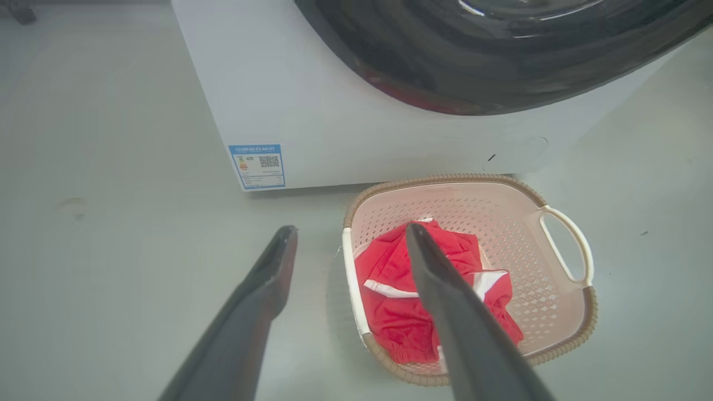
From the lens, point (567, 197) is about 582 millimeters away.
In camera coordinates, point (395, 183) has a depth of 355 millimeters.
Point (375, 196) appears at a camera distance of 351 millimeters.
The distance from the camera to point (65, 44) comes out to 600 millimeters.
From point (395, 183) to point (375, 196) it is 32 millimeters.
As far as I can tell, point (600, 233) is 549 millimeters from the camera.
As the crow flies, point (65, 44) to point (600, 233) is 1290 millimeters.
The segment joining point (510, 23) and point (434, 159) has a length of 227 millimeters.
